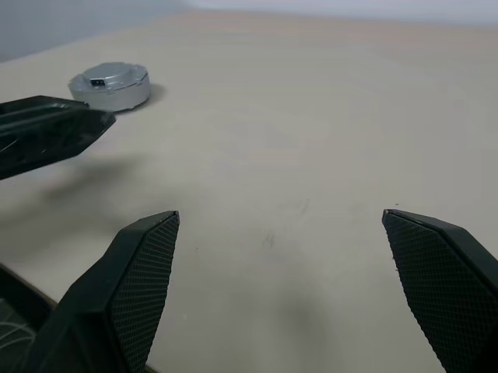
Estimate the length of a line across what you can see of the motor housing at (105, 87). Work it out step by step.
Physical size ≈ 8.2 cm
Opposite edges: (68, 87), (150, 87)
Size in the image = 150 - 68 = 82 px
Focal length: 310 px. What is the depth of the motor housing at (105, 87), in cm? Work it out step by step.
Depth = focal length · physical size / size in the image = 310 · 8.2 / 82 = 31.0 cm
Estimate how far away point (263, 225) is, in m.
0.193
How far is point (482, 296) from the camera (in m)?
0.061
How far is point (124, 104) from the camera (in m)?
0.321
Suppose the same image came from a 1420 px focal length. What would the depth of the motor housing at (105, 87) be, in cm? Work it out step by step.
Depth = focal length · physical size / size in the image = 1420 · 8.2 / 82 = 142.0 cm
